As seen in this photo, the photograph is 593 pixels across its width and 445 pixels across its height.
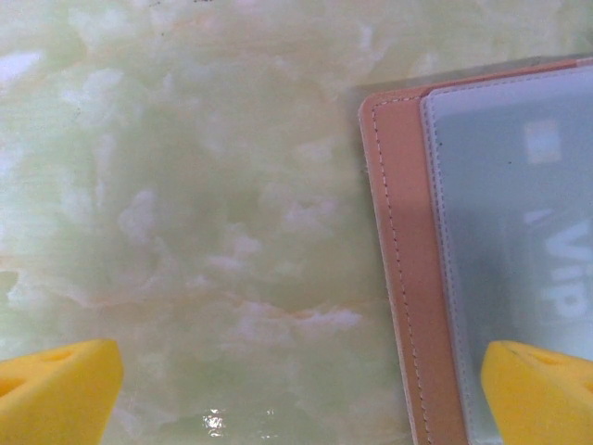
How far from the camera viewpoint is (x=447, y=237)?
3.81 inches

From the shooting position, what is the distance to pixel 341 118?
105mm

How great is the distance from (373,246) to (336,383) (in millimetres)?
41

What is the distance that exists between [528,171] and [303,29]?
0.242ft

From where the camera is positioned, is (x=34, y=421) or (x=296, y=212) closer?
(x=34, y=421)

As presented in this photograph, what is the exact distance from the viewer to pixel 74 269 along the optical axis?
10.8cm

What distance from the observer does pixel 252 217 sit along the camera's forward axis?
10.6cm

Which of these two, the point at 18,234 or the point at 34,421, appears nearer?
the point at 34,421

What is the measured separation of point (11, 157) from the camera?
109mm

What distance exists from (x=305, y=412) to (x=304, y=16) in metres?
0.116

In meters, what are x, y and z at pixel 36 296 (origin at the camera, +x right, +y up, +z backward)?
(-0.078, -0.022, -0.109)

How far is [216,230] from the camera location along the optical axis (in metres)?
0.107

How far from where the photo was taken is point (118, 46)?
0.108 metres

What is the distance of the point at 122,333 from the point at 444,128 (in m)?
0.108

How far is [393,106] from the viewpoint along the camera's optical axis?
0.319ft

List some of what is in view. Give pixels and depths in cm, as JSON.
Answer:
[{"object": "card holder", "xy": [408, 279], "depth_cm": 10.0}]

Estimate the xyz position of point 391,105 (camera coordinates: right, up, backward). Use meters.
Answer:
(0.025, 0.031, -0.097)
